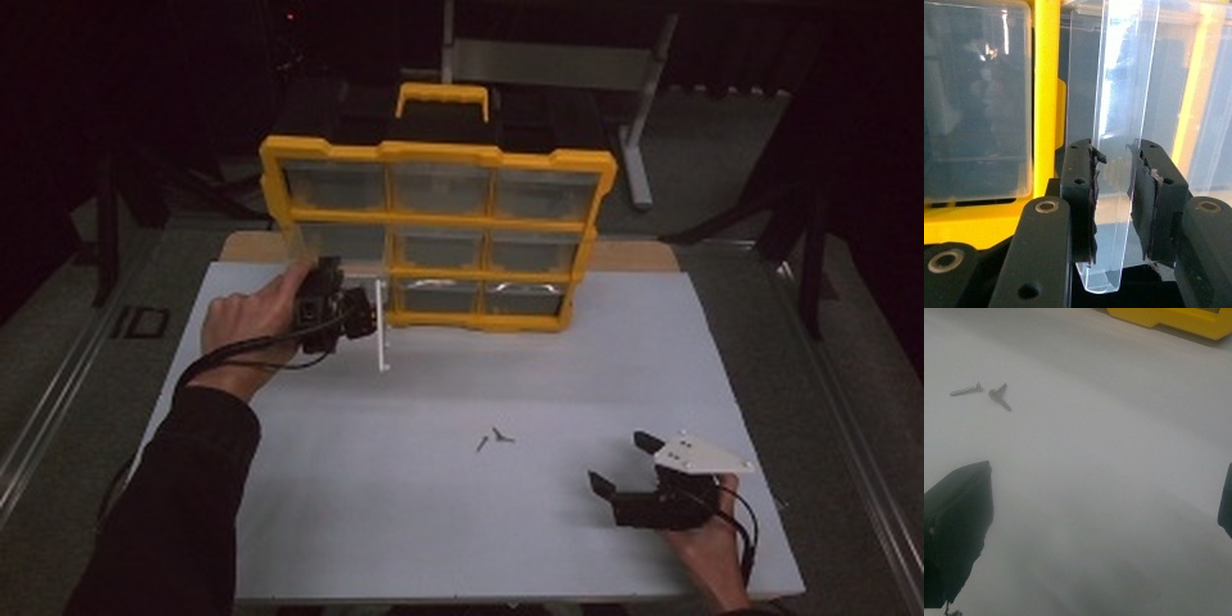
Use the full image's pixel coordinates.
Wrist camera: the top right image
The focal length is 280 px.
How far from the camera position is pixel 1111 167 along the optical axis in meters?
0.094

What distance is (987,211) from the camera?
0.570 feet

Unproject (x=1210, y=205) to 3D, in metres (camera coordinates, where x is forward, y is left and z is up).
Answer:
(0.073, -0.036, -0.014)

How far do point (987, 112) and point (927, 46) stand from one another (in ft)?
0.140

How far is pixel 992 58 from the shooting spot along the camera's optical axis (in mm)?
148

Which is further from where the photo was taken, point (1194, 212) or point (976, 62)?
point (976, 62)

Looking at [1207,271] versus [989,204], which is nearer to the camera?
[1207,271]

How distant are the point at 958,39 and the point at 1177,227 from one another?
0.443 ft

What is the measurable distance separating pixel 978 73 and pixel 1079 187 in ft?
0.344

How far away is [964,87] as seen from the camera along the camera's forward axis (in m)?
0.152

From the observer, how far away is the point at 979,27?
14.1 centimetres

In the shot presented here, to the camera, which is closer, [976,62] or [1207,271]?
[1207,271]

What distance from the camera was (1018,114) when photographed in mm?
161

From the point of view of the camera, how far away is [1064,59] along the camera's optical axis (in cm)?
15.0

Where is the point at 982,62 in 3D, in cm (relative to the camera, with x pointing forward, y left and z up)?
(14.8, 5.0, 4.8)

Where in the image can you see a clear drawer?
(1115, 159)

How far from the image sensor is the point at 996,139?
6.51 inches
